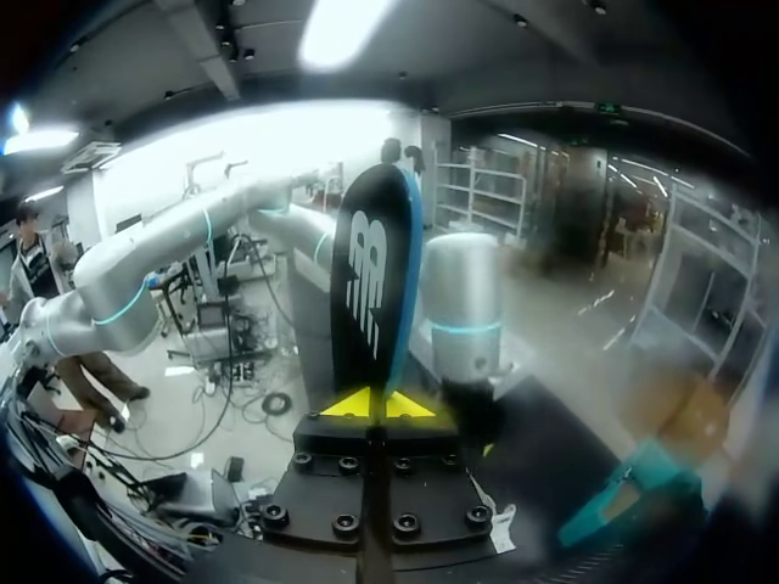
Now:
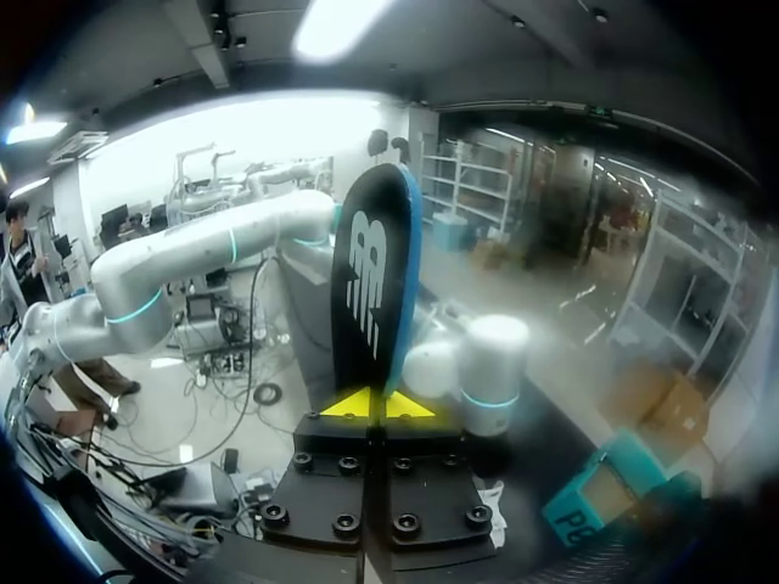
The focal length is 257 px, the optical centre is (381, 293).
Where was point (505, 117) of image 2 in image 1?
[516, 121]
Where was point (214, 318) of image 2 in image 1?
[225, 326]
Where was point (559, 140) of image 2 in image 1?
[571, 142]
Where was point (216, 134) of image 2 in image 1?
[226, 144]
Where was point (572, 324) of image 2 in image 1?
[590, 330]
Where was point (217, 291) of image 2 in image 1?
[229, 300]
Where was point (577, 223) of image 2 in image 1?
[593, 226]
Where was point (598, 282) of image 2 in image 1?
[616, 287]
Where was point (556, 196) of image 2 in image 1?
[571, 199]
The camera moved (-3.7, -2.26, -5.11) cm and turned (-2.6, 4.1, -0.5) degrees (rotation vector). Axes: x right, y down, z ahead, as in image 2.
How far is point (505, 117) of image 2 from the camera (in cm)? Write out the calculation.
Same point in image 1: (516, 121)
Lens distortion: too large to triangulate
Depth ≈ 351.2 cm
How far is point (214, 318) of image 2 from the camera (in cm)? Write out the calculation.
Same point in image 1: (225, 326)
Lens distortion: too large to triangulate
Depth ≈ 168.3 cm
